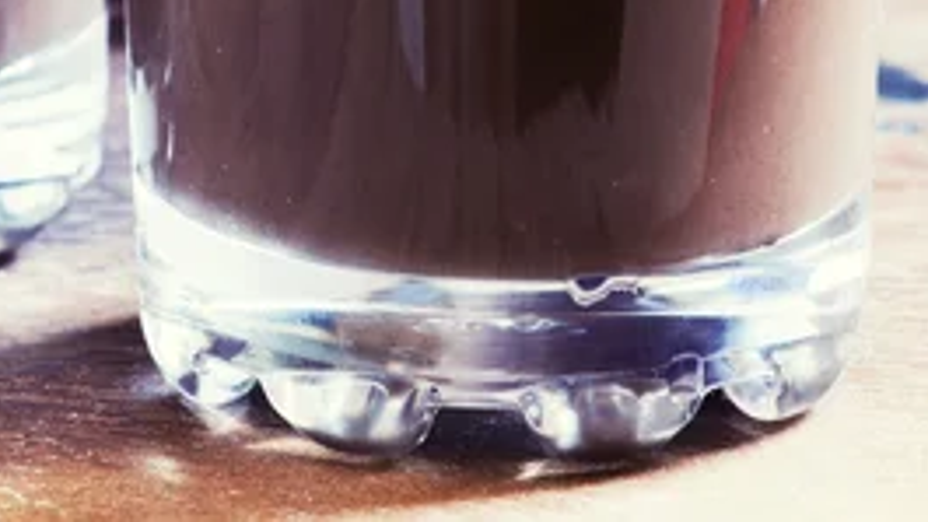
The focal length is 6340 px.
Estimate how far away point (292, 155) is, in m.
0.581
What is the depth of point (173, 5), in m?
0.590
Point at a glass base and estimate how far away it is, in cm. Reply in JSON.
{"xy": [495, 341], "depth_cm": 57.9}
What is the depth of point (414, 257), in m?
0.578
